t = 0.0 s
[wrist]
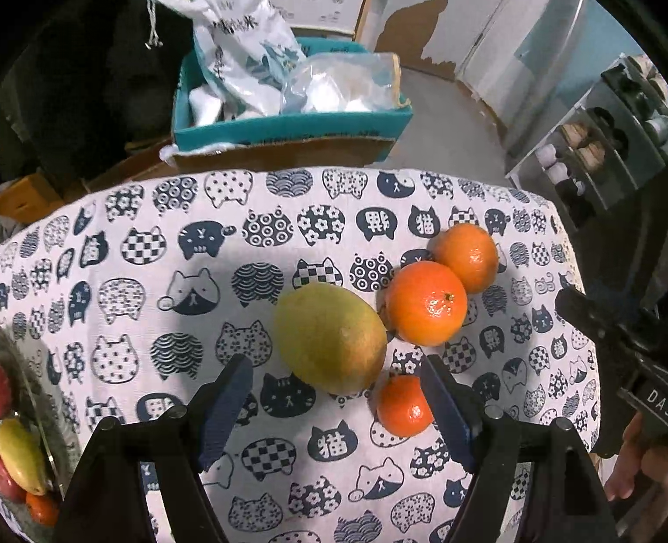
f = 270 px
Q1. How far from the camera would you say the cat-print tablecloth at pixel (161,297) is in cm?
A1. Looks like 17.2 cm.

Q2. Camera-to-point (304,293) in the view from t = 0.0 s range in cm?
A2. I'd estimate 15.3 cm.

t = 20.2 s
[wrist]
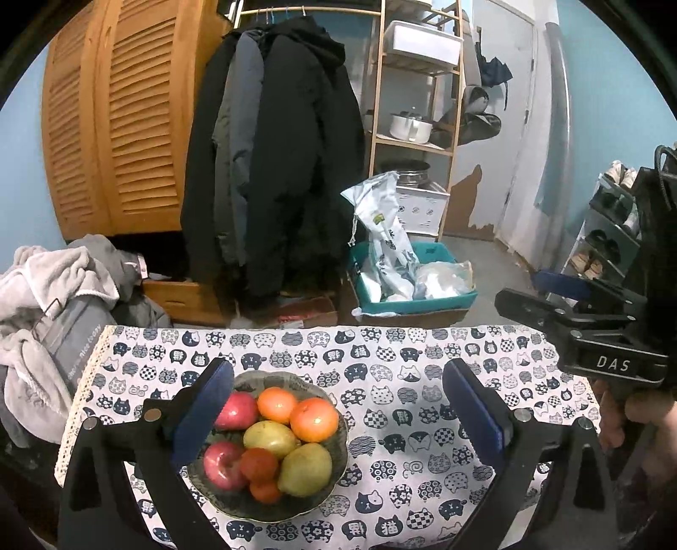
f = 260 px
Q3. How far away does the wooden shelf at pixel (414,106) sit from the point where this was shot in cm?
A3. It's 87.2 cm away.

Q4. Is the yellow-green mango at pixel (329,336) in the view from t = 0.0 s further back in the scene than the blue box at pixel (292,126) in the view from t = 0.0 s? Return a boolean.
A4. False

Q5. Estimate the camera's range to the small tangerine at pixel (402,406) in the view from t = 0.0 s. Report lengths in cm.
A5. It's roughly 16.3 cm from the lens.

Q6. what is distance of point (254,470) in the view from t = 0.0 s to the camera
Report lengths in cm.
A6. 15.0 cm.

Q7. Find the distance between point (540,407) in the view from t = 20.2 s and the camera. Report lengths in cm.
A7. 38.1 cm or so.

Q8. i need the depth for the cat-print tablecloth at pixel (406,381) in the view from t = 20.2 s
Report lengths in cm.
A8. I'd estimate 43.6 cm.

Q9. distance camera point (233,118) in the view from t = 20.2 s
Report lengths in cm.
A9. I'd say 46.4 cm.

